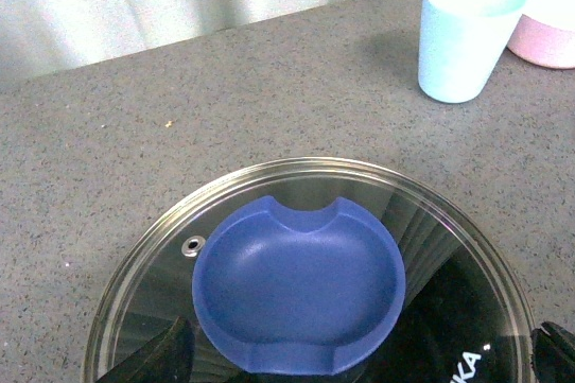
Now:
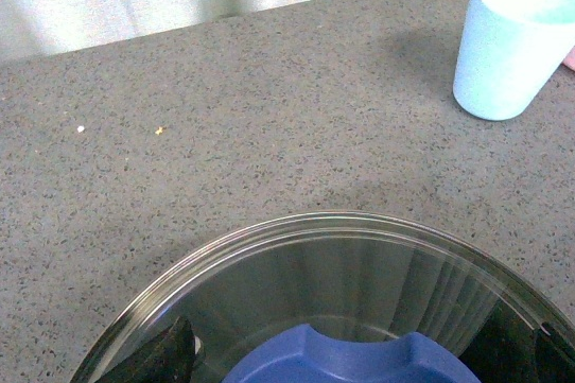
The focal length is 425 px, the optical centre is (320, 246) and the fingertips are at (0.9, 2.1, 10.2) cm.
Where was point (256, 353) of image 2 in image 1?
[237, 213]
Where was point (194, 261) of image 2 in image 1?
[199, 197]
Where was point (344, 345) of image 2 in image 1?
[299, 213]
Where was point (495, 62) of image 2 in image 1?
[445, 51]
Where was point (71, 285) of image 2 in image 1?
[100, 247]
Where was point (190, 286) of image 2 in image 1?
[197, 213]
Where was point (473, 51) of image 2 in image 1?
[427, 44]
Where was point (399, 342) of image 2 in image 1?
[331, 206]
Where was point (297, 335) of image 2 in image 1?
[263, 202]
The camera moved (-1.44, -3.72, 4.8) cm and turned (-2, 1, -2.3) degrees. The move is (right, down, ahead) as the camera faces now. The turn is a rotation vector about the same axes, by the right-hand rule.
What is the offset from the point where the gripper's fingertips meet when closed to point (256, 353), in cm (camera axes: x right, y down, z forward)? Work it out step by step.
Same point in image 1: (237, 213)
Lens distortion: small
Corrected for the turn = (237, 213) rotated by (2, -1, 2.3) degrees = (231, 194)
Shift in y = 194 - 353 = -159 px
Pixels from centre = 194 - 246 = -52 px
Depth = (focal length · move down - pixels from centre · move ahead) / shift = (425 · (-3.72) - (-52) · 4.8) / (-159) = (-1581 - (-249.6)) / (-159) = -1331.4 / (-159) = 8.4 cm
Right of the camera = (x - centre x) · depth / focal length = (256 - 320) · 8.4 / 425 = -1.3 cm
Down from the camera = (y - centre y) · depth / focal length = (353 - 246) · 8.4 / 425 = 2.1 cm
Offset = (right, down, depth) - fingertips = (-1.3, 2.1, 8.4) - (0.9, 2.1, 10.2) = (-2.2, 0.0, -1.8) cm
Is that point where the fingertips would close? maybe
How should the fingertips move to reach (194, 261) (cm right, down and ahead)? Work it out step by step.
Same point in image 1: (199, 197)
Lens distortion: small
Corrected for the turn = (199, 197) rotated by (2, -1, 2.3) degrees = (193, 177)
Shift in y = 177 - 261 = -84 px
Pixels from centre = 177 - 246 = -69 px
Depth = (focal length · move down - pixels from centre · move ahead) / shift = (425 · (-3.72) - (-69) · 4.8) / (-84) = (-1581 - (-331.2)) / (-84) = -1249.8 / (-84) = 14.9 cm
Right of the camera = (x - centre x) · depth / focal length = (194 - 320) · 14.9 / 425 = -4.4 cm
Down from the camera = (y - centre y) · depth / focal length = (261 - 246) · 14.9 / 425 = 0.5 cm
Offset = (right, down, depth) - fingertips = (-4.4, 0.5, 14.9) - (0.9, 2.1, 10.2) = (-5.3, -1.6, 4.7) cm
Is that point where the fingertips would close? no
